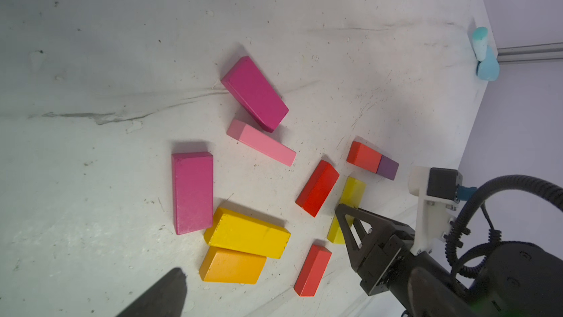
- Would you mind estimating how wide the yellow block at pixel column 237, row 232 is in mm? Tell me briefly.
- About 32 millimetres across.
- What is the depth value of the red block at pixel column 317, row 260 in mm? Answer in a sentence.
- I'd say 300 millimetres.
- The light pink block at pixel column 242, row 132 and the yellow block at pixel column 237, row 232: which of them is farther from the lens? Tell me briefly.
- Probably the yellow block.
